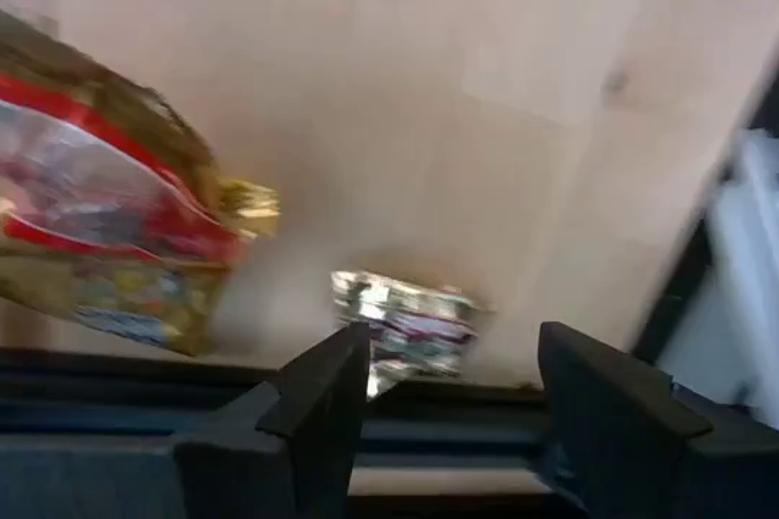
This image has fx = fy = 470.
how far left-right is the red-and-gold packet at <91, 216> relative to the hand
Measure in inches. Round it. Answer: left: 3 in
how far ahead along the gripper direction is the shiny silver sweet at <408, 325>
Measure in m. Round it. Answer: 0.04 m
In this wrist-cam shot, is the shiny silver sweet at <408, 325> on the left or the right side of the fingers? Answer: left
